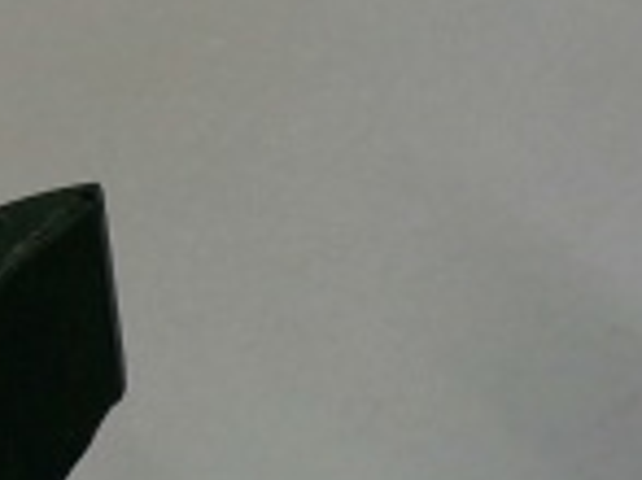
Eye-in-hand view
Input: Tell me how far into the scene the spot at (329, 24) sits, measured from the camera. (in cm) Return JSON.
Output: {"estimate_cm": 22.5}
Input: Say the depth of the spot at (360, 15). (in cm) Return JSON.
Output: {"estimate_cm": 22.3}
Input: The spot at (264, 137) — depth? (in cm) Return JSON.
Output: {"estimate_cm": 21.0}
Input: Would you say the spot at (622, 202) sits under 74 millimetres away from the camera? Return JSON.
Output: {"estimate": false}
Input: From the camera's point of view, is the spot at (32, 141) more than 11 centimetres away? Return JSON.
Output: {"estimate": true}
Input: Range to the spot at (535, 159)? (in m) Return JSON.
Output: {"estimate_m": 0.182}
